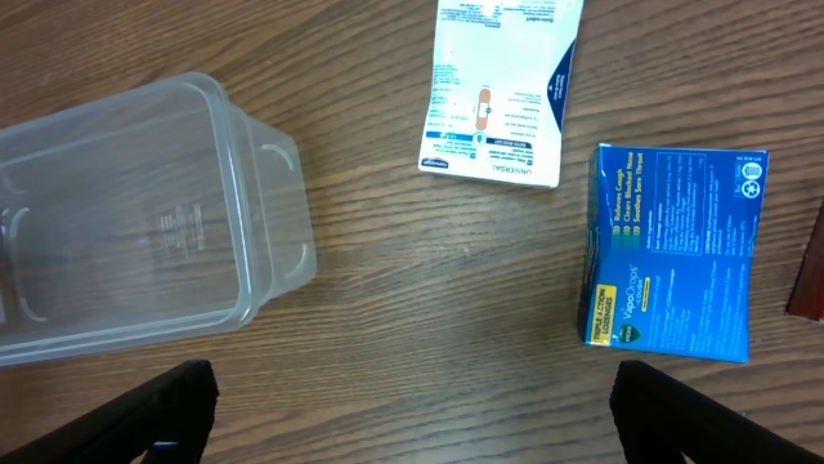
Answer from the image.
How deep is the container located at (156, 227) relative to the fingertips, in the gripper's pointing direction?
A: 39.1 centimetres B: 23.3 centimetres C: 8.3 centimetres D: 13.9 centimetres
B: 23.3 centimetres
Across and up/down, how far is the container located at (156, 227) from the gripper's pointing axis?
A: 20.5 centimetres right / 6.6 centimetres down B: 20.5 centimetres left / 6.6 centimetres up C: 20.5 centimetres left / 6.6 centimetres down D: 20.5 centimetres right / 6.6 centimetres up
C: 20.5 centimetres left / 6.6 centimetres down
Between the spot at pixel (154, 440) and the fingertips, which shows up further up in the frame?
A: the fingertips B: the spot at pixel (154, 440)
A: the fingertips
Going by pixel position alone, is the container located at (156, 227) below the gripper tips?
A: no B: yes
A: no
